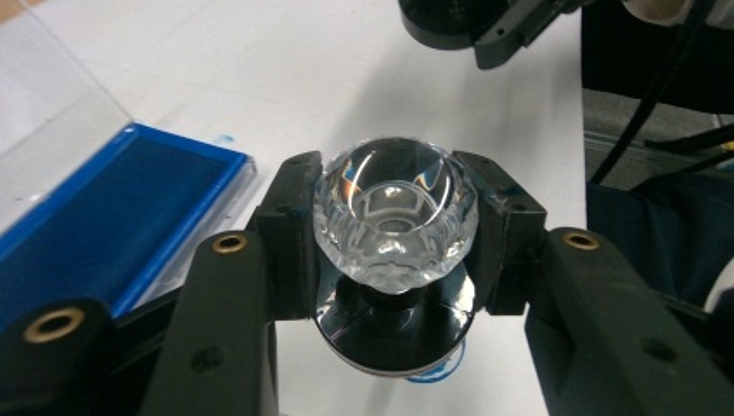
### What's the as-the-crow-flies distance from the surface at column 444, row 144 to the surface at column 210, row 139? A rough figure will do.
Somewhere around 15 centimetres.

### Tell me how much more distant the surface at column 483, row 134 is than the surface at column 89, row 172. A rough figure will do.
The gap is 5 centimetres.

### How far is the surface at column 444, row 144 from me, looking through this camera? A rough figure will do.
25 centimetres.

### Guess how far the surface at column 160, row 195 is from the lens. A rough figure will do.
About 20 centimetres from the camera.

